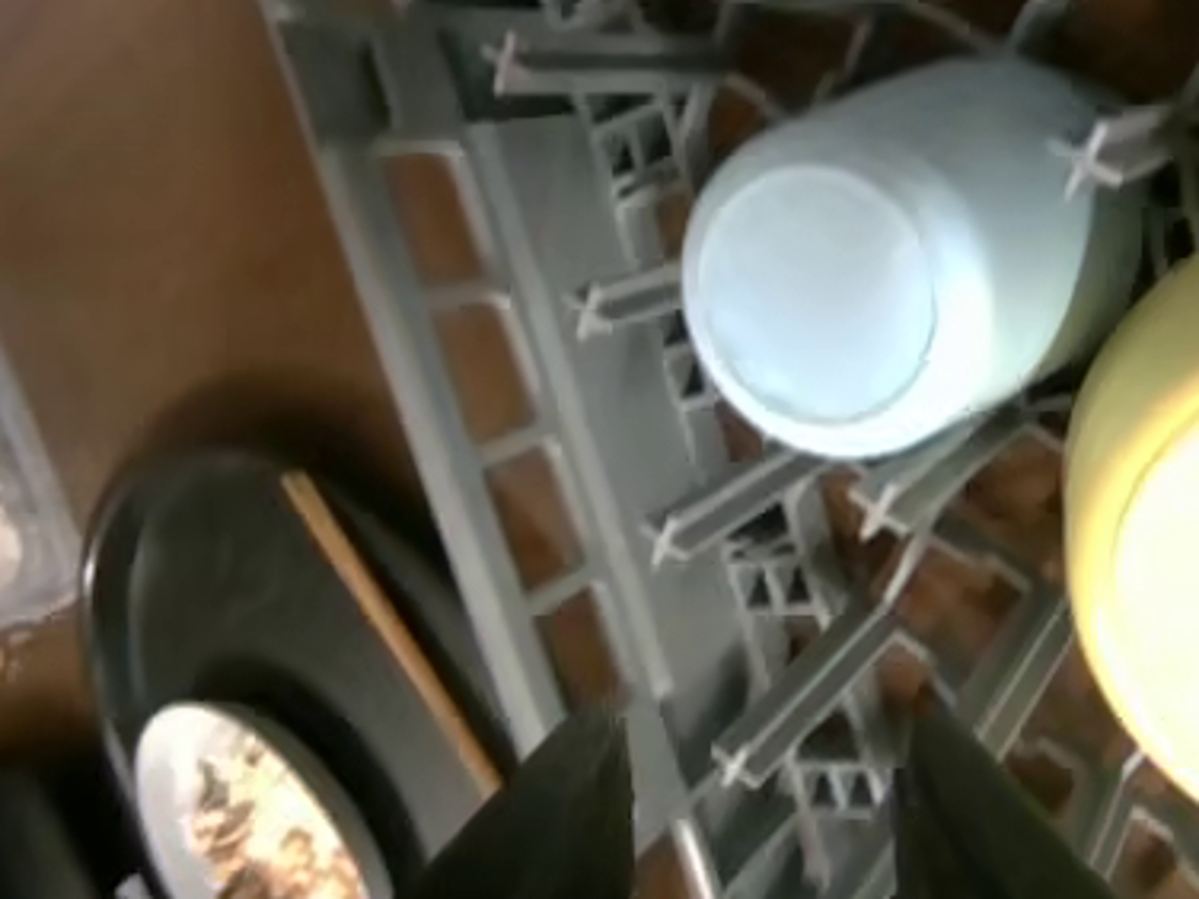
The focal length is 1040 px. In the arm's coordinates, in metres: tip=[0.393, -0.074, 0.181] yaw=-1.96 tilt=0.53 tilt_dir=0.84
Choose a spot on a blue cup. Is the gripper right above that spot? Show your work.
Blue cup: pixel (859, 278)
Where the gripper would land: (1058, 424)
Gap right in the image ~ -0.026 m
Gap up in the image ~ 0.029 m
Image right, in the arm's axes = (cos(yaw), sin(yaw)) = (cos(-1.96), sin(-1.96)) = (-0.379, -0.925)
Image up, in the arm's axes = (-sin(yaw), cos(yaw)) = (0.925, -0.379)
Move = gap right * image right + gap up * image up = -0.026 * (-0.379, -0.925) + 0.029 * (0.925, -0.379) = (0.037, 0.013) m
New position = tip + move = (0.393, -0.074) + (0.037, 0.013) = (0.430, -0.061) m
Length of the move = sqrt(0.037**2 + 0.013**2) = 0.039 m
Lined up (within 0.02 m)? 0.039 >= 0.02, so no
